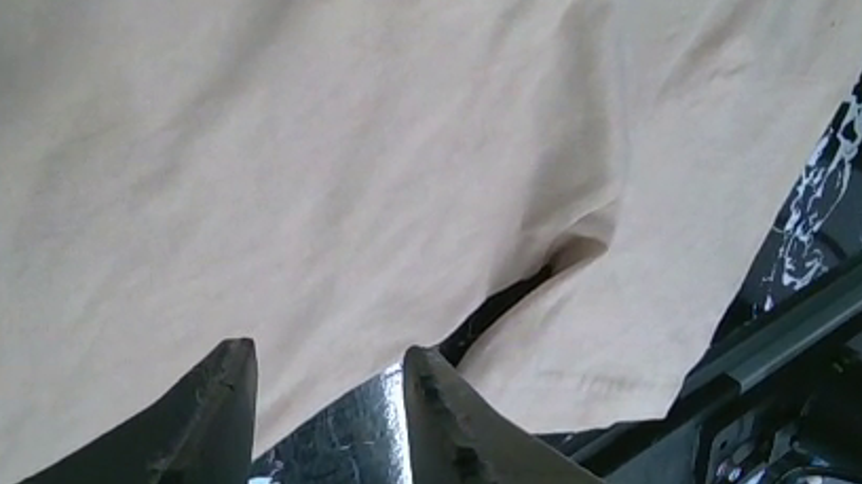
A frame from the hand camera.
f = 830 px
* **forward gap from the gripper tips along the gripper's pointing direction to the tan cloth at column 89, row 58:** 79 mm
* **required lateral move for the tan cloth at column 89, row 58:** Left
